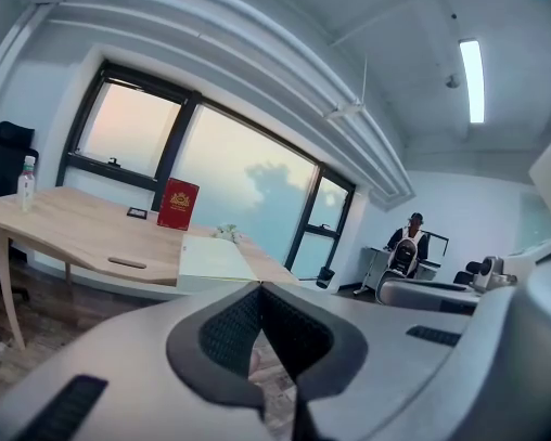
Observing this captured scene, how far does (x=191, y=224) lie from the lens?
100.5 cm

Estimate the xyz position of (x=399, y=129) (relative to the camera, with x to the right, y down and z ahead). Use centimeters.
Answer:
(246.7, -169.7, 251.2)

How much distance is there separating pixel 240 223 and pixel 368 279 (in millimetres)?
2573

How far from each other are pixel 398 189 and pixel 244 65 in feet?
10.069

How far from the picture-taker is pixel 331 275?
2.358 meters

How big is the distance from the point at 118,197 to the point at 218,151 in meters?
0.995

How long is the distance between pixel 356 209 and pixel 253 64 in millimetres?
2386

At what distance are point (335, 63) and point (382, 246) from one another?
3.058 metres

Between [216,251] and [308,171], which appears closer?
[216,251]

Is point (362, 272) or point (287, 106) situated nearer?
point (287, 106)

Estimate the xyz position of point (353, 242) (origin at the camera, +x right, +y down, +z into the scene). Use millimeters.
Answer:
(1204, 350, 2455)

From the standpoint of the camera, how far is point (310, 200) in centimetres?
211.2

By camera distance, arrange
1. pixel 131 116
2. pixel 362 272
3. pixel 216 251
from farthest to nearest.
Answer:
pixel 362 272 > pixel 131 116 > pixel 216 251

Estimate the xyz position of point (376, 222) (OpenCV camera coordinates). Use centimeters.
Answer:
(186.1, 6.9, 279.5)

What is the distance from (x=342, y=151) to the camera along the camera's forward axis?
73.55 inches

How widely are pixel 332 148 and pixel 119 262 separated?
2045 millimetres

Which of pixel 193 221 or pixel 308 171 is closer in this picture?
pixel 193 221

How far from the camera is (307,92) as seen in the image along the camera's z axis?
42.59 inches

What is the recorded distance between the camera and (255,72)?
3.288 feet

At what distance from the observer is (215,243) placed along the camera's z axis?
2.230ft

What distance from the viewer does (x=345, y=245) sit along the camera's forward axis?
253.9cm

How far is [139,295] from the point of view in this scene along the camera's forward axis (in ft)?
1.035

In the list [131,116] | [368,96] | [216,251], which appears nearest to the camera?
[216,251]
